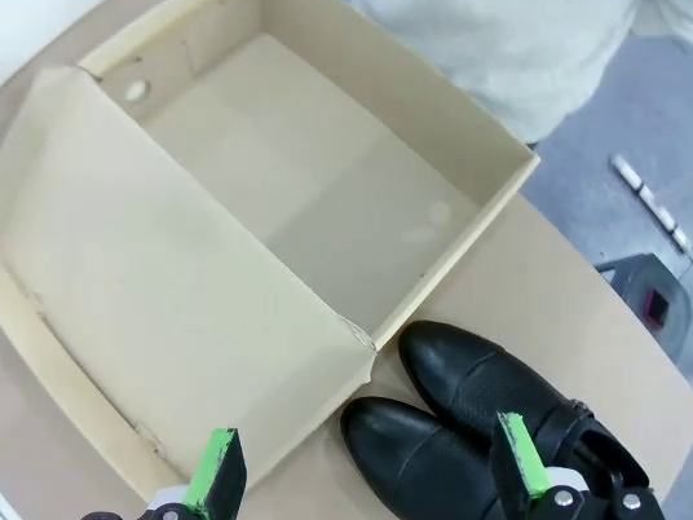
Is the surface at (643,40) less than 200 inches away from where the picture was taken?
yes
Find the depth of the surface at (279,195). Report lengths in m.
about 0.442 metres
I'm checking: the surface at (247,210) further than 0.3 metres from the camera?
yes
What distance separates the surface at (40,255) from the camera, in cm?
about 35.7 centimetres
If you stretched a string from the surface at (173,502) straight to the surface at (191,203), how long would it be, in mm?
about 242 millimetres
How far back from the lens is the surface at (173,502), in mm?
about 92 millimetres
